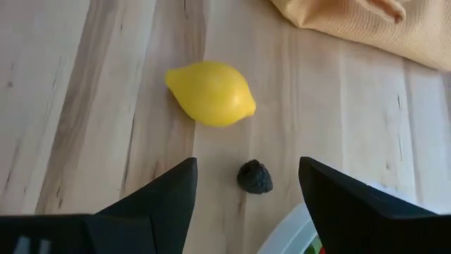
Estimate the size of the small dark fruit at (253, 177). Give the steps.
Physical span ≈ 2.4 cm
Edge pixels: (246, 163), (261, 193)
Span in the image = √((261 − 246)² + (193 − 163)²) = 34 px
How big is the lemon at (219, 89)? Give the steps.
Physical span ≈ 4.6 cm
Edge pixels: (180, 105), (244, 79)
Span in the image = √((244 − 180)² + (105 − 79)²) = 69 px
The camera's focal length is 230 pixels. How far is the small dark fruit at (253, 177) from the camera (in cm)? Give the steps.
Depth = focal length × physical span ÷ span in the image = 230 × 2.4 ÷ 34 = 16.2 cm
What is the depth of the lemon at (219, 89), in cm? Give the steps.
Depth = focal length × physical span ÷ span in the image = 230 × 4.6 ÷ 69 = 15.3 cm
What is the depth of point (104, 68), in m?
0.161
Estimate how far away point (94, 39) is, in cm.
16.3
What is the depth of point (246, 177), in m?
0.163
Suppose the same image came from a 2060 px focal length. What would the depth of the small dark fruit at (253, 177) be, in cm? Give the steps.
Depth = focal length × physical span ÷ span in the image = 2060 × 2.4 ÷ 34 = 145.4 cm
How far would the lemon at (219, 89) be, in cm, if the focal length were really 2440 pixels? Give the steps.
Depth = focal length × physical span ÷ span in the image = 2440 × 4.6 ÷ 69 = 162.7 cm
